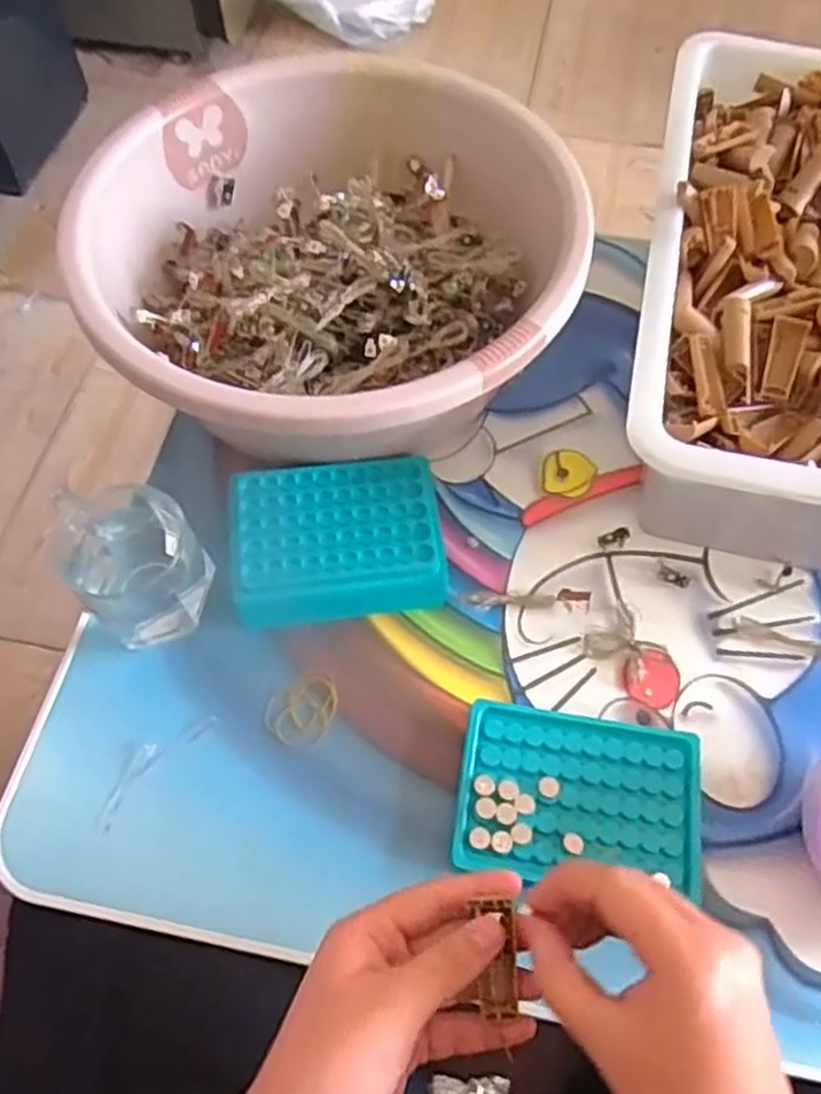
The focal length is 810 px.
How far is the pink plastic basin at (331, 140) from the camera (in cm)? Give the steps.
Edge pixels: (55, 248), (594, 248)
Actual span: about 38.0 cm
Apparent span = 594 - 55 = 539 px
Distance = focal length * actual span / apparent span = 810 * 38.0 / 539 = 57.1 cm
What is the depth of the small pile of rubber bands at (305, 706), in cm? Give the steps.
Edge pixels: (264, 712), (337, 712)
Actual span: about 4.4 cm
Apparent span = 337 - 264 = 73 px
Distance = focal length * actual span / apparent span = 810 * 4.4 / 73 = 48.8 cm
